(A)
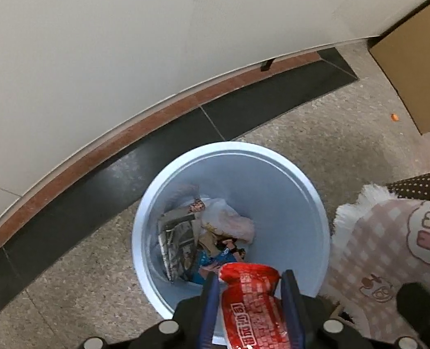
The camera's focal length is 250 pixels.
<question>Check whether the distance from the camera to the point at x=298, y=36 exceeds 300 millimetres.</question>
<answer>yep</answer>
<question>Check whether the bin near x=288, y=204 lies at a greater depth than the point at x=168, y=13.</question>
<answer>yep</answer>
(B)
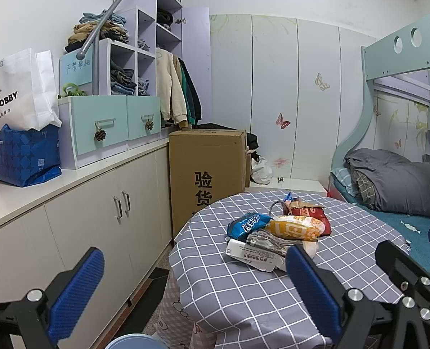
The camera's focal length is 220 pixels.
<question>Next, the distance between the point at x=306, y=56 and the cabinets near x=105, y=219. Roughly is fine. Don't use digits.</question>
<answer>one thousand eight hundred eighty-nine millimetres</answer>
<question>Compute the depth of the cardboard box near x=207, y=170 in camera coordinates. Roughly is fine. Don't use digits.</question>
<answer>one thousand two hundred ninety-nine millimetres</answer>
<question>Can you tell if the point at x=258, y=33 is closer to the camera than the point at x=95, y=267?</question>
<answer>nope</answer>
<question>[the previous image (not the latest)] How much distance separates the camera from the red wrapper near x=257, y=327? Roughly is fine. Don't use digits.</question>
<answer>ninety-seven millimetres</answer>
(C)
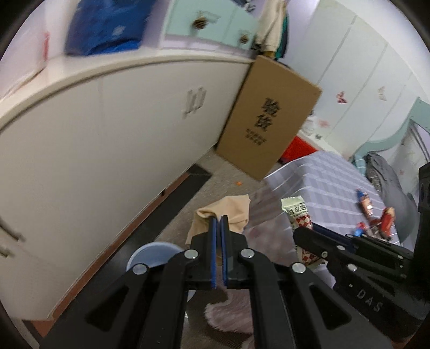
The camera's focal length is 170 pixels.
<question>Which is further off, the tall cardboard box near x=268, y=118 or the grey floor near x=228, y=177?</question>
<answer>the grey floor</answer>
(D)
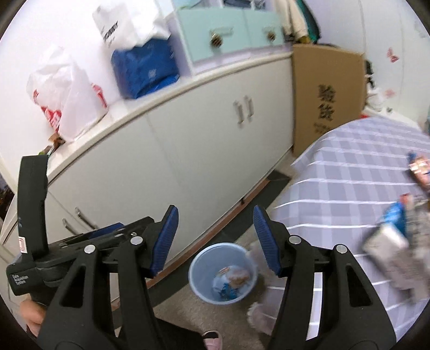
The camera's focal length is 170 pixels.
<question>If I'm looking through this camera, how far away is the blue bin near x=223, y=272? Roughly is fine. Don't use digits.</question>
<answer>seven hundred thirty-two millimetres</answer>
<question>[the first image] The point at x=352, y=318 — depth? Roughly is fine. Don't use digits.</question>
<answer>two hundred ninety-seven millimetres</answer>
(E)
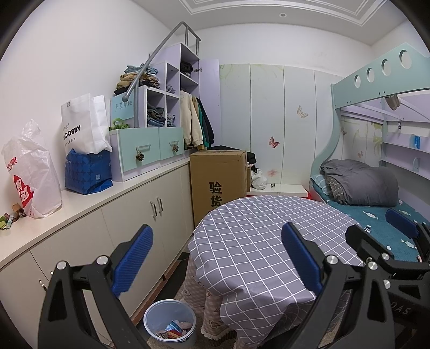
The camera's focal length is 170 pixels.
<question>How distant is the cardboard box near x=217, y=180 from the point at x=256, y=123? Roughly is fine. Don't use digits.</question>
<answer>nine hundred nine millimetres</answer>
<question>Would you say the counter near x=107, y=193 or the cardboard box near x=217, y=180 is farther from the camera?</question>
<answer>the cardboard box</answer>
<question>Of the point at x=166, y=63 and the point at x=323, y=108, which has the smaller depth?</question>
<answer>the point at x=166, y=63</answer>
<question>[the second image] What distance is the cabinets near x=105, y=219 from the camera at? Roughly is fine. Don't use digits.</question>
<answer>seven hundred ninety-seven millimetres</answer>
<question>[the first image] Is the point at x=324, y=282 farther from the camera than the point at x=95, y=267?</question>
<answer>nope</answer>
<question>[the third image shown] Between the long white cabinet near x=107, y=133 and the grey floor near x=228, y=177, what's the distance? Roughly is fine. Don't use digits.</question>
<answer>nine hundred sixty-one millimetres</answer>
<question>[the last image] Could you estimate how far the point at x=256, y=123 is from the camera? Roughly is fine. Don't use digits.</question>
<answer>one thousand seven hundred eighty-seven millimetres</answer>
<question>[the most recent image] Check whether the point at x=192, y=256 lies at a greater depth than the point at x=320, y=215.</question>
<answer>nope</answer>
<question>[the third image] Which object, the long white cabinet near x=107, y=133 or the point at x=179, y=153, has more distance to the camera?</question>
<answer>the point at x=179, y=153</answer>
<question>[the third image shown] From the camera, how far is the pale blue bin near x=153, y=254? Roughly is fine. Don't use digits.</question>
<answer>five hundred seventy-four millimetres</answer>
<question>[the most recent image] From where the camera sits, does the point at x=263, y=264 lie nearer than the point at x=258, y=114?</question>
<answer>yep</answer>
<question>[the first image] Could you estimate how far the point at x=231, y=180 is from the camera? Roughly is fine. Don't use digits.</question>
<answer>four hundred nineteen millimetres</answer>
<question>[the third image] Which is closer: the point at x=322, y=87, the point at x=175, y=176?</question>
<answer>the point at x=175, y=176</answer>
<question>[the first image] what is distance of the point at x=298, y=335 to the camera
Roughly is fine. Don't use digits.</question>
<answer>sixty-eight millimetres</answer>
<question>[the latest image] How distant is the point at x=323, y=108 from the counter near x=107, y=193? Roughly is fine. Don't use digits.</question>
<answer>two thousand one hundred sixty-one millimetres</answer>
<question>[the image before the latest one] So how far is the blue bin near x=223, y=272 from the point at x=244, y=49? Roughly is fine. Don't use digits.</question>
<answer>one thousand one hundred five millimetres</answer>
